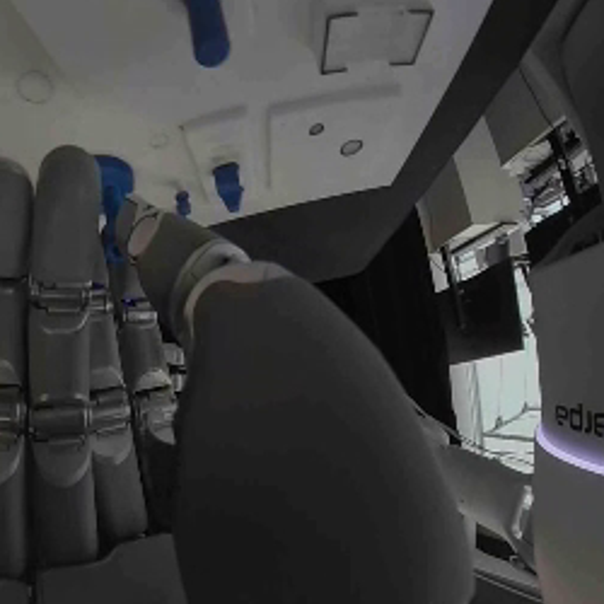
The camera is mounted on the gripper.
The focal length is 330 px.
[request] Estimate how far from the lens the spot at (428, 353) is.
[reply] about 150.4 centimetres
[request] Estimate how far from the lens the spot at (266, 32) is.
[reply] about 17.6 centimetres
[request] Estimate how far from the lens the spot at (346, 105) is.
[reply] about 24.8 centimetres
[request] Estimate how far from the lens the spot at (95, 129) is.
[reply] about 18.5 centimetres
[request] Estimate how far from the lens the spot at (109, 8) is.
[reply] about 11.1 centimetres
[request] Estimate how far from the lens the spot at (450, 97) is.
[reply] about 27.9 centimetres
